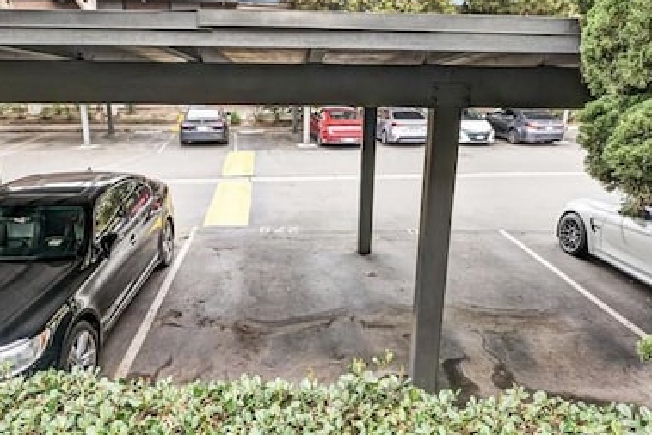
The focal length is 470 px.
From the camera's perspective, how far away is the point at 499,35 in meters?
2.45

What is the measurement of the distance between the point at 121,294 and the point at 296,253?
303 centimetres

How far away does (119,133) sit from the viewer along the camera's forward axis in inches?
785

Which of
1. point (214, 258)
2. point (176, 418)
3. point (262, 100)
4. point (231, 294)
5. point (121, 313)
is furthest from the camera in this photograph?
point (214, 258)

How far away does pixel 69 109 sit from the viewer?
21340 millimetres

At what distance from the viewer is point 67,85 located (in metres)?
2.89

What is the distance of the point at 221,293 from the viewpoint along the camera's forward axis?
19.4ft

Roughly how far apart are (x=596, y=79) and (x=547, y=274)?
4872 millimetres

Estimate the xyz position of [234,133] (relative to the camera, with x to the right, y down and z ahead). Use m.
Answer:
(-3.96, -3.62, 19.92)

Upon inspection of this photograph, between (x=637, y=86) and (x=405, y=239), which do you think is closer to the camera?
(x=637, y=86)

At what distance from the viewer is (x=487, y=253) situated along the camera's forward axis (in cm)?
745

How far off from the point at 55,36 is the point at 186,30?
665mm

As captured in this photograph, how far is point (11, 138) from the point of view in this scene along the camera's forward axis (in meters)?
18.2

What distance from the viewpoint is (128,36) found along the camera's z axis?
233 centimetres

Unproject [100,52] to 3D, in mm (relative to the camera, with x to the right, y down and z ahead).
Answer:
(-1406, -1027, 2834)

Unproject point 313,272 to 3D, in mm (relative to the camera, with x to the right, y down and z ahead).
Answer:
(-191, 761, 6605)

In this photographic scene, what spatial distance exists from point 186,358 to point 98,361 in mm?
780

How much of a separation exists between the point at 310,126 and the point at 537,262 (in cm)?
1327

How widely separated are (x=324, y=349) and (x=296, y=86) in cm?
278

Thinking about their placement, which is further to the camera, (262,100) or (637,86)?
(262,100)

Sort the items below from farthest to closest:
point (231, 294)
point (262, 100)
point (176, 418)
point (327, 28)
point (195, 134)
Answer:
point (195, 134) > point (231, 294) > point (262, 100) > point (327, 28) > point (176, 418)

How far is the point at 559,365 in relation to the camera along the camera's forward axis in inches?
181
